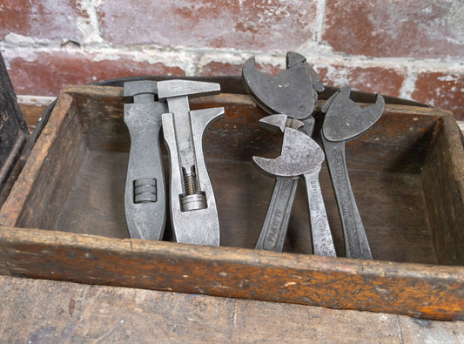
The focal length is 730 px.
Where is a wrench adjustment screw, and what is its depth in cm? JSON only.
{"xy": [191, 193], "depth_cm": 62.2}
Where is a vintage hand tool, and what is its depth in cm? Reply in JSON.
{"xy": [292, 105], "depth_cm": 67.0}
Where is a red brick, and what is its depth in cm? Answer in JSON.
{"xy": [75, 72], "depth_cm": 83.2}
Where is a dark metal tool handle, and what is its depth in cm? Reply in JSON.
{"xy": [145, 172], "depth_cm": 64.5}
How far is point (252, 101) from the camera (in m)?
0.689
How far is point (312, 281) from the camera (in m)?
0.575
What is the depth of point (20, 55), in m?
0.820
